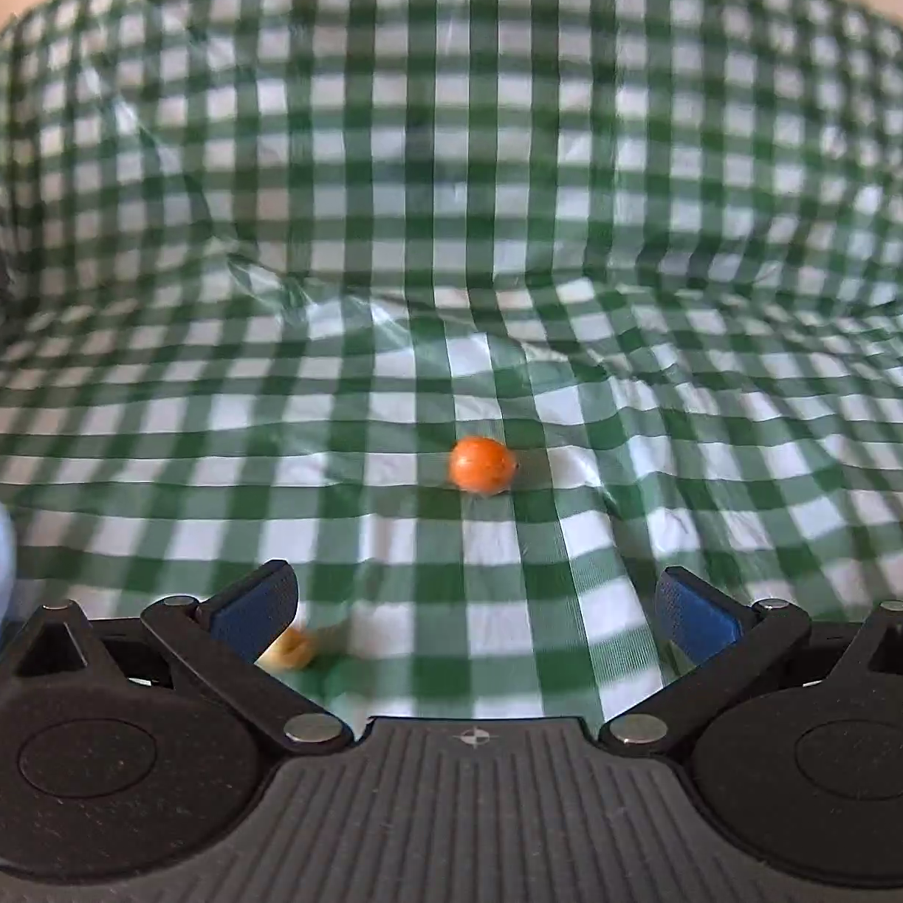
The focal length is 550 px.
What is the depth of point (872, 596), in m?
0.275
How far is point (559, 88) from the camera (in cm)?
45.8
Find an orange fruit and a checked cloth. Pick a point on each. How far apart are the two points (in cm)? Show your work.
Orange fruit: pixel (481, 464), depth: about 33.4 cm
Checked cloth: pixel (665, 221), depth: about 50.7 cm
Difference across the image: about 30.1 cm
Depth difference = 50.7 - 33.4 = 17.3 cm
Total distance = sqrt(difference across the image^2 + depth difference^2) = sqrt(30.1^2 + 17.3^2) = 34.7 cm
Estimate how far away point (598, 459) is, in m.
0.366
